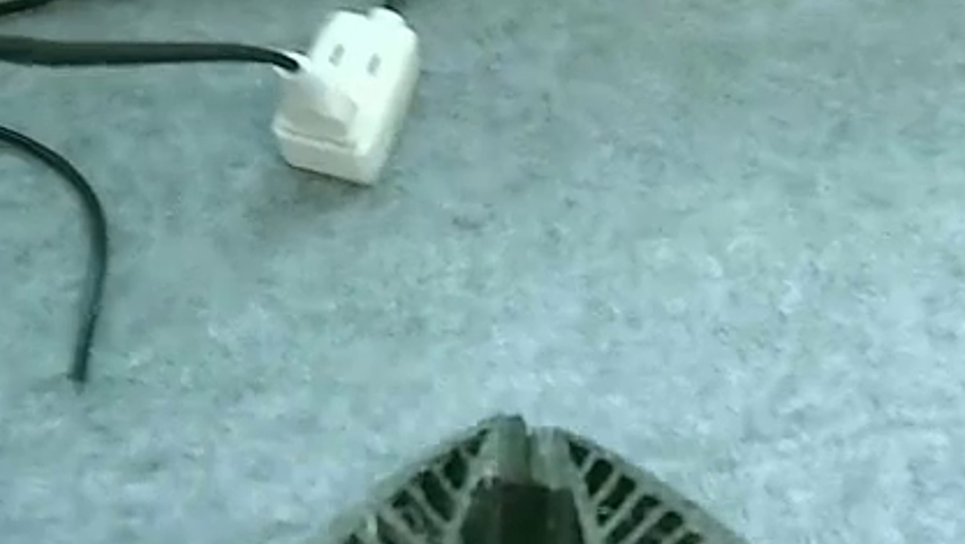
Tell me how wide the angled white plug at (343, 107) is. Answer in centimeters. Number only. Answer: 3.8
